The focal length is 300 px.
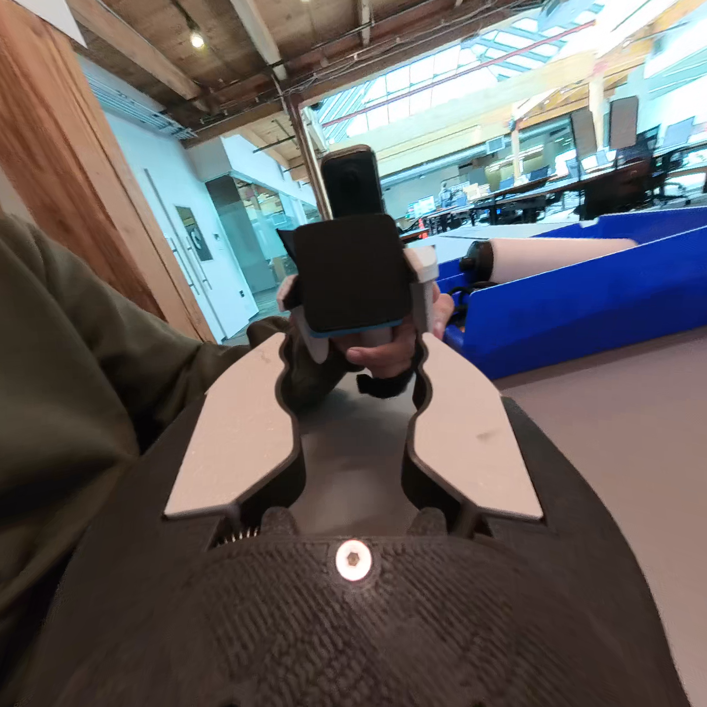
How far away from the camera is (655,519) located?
157 millimetres

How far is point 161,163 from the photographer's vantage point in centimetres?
404.6

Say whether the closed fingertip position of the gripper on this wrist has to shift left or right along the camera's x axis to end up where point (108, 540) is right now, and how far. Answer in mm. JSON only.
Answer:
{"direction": "left", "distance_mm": 46}

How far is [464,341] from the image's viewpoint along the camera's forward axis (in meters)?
0.290

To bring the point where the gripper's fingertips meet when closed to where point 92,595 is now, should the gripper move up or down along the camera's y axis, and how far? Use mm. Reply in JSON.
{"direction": "down", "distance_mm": 48}

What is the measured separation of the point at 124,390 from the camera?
0.338 m

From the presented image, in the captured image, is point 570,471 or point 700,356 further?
point 700,356

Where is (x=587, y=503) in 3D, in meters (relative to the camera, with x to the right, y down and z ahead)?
(0.050, 0.032, 0.063)

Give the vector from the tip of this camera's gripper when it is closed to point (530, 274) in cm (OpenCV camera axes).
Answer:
(23.2, -9.6, 24.4)

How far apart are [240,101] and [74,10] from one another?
2268mm

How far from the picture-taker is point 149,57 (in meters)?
3.257

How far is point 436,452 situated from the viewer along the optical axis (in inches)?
2.89

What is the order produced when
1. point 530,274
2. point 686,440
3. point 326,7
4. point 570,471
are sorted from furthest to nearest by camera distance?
1. point 326,7
2. point 530,274
3. point 686,440
4. point 570,471

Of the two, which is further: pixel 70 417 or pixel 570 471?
pixel 70 417

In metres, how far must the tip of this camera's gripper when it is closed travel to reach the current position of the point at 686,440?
0.230

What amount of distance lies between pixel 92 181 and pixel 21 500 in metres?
0.720

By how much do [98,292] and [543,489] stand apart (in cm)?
43.8

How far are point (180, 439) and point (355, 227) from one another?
10.7cm

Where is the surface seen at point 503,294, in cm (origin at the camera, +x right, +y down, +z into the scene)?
(13.6, -5.4, 26.9)

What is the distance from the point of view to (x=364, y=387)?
0.267 meters

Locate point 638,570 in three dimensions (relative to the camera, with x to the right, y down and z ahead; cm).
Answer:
(5.1, 3.9, 5.3)

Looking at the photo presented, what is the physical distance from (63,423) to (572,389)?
1.445 feet

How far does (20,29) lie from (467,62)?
20.882 ft

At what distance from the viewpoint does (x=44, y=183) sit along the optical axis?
63.4cm

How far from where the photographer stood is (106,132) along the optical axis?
0.711m

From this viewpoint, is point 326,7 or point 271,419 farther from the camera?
point 326,7

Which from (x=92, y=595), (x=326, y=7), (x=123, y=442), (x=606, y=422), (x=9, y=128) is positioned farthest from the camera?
(x=326, y=7)
